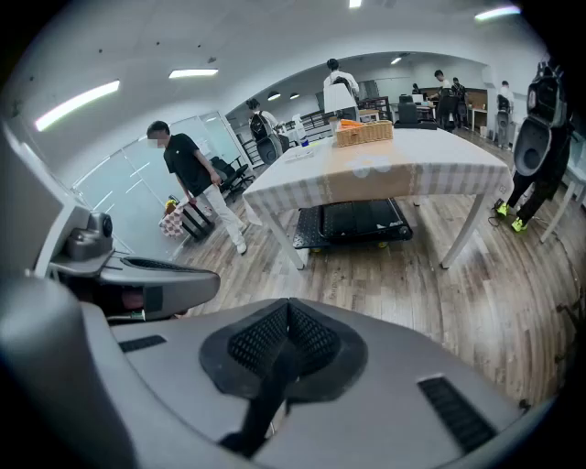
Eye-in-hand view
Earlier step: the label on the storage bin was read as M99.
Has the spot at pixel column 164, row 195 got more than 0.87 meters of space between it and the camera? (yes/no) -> Yes.
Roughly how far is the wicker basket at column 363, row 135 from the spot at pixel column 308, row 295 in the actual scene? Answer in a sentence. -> The real-world distance between the wicker basket at column 363, row 135 and the spot at pixel column 308, row 295 is approximately 1.07 meters.
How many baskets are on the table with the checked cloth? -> Just one basket.
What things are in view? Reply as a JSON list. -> ["table", "tablecloth", "basket", "people", "ceiling lights", "wood-look floor", "office chair"]
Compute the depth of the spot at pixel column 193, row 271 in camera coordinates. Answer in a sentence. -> The range from the camera to the spot at pixel column 193, row 271 is 0.11 meters.
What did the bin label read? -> The bin label read M99.
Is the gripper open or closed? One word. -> Open
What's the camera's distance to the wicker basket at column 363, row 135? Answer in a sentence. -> The estimated depth of the wicker basket at column 363, row 135 from the camera is 0.59 meters.
